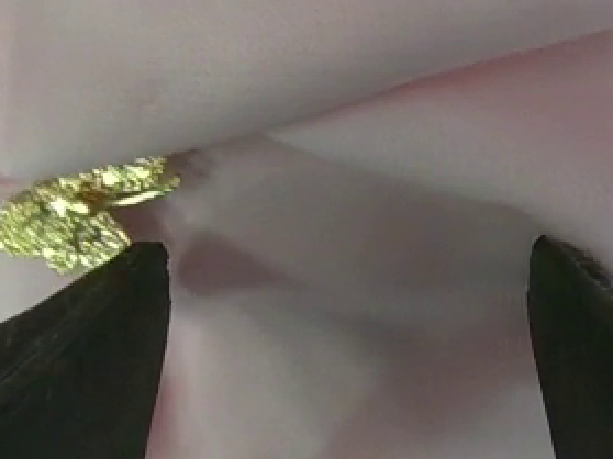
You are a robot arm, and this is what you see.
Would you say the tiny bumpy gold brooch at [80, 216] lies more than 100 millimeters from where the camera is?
Yes.
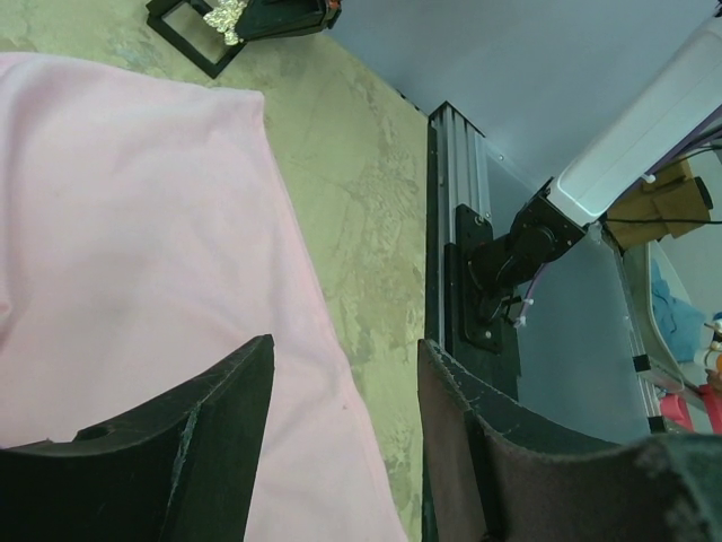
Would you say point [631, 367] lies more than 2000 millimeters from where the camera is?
No.
